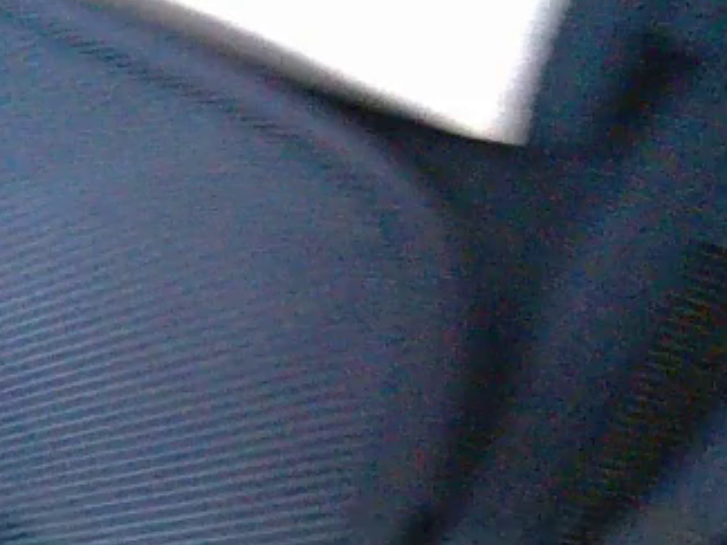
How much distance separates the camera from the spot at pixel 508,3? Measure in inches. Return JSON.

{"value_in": 4.7}

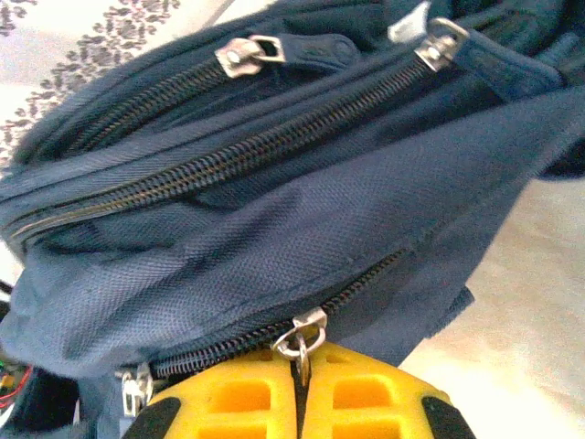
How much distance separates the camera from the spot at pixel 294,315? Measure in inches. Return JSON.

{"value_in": 3.2}

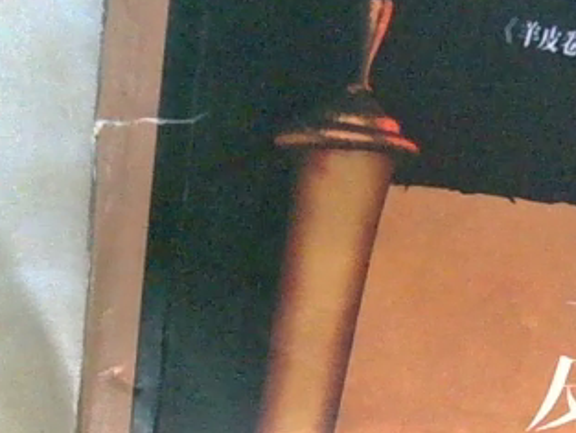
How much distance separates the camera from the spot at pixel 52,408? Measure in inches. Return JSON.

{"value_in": 4.1}

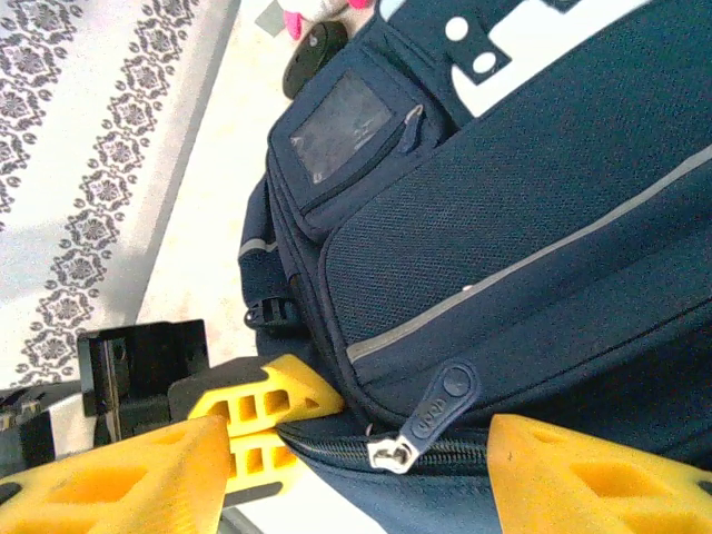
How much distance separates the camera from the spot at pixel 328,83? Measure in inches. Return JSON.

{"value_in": 14.6}

